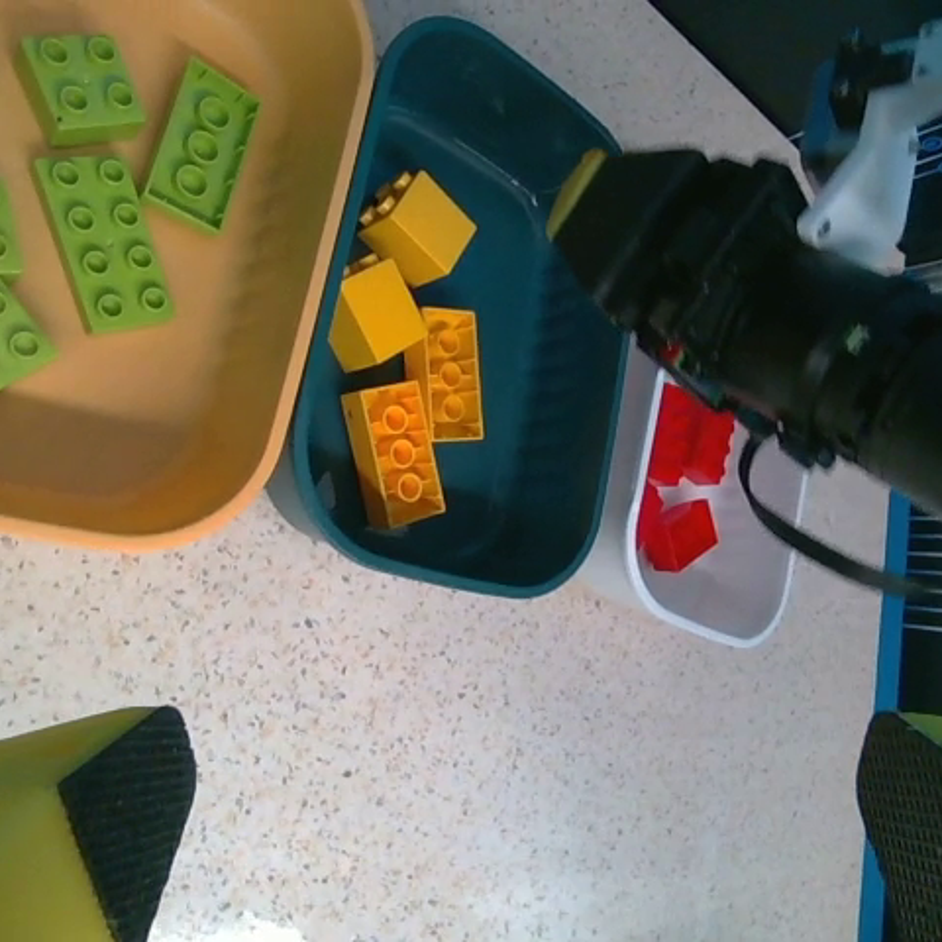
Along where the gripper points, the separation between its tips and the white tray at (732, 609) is 12.8 in.
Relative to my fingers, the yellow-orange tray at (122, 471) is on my left.
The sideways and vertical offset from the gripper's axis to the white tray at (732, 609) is 5.2 in right and 8.9 in down.
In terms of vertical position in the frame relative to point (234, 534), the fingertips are further down.
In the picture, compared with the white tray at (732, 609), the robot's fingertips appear lower.
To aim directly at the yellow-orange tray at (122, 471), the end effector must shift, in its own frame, down.
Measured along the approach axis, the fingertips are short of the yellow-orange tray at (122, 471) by 7.5 in.
